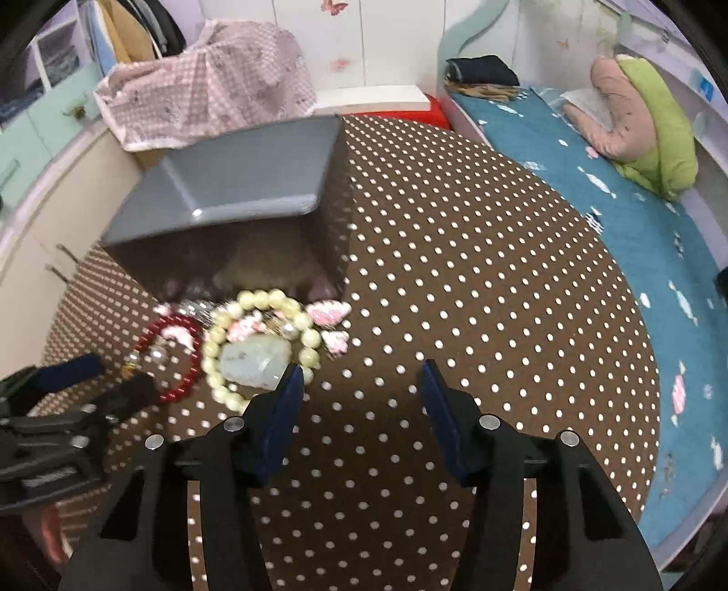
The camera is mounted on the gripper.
Which is farther away in this picture, pixel 392,186 or pixel 446,82?
pixel 446,82
What's the camera's distance to pixel 302,469? Report lengths in centimetres.
11.5
How long would a straight line from pixel 466,120 to pixel 446,82 be? Report lengths in centimetres.
33.3
pixel 285,339 further than 30 cm from cam
Yes or no?
no
